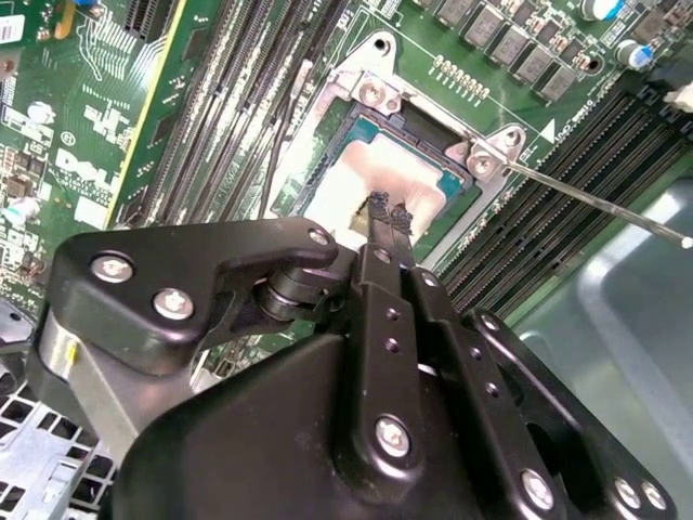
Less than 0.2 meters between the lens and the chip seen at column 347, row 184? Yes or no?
yes
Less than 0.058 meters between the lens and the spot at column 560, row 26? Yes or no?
no
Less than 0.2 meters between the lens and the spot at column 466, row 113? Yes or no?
yes
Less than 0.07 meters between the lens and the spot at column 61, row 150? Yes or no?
no
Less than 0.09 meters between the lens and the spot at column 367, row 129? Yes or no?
no
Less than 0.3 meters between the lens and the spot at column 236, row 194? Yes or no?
yes
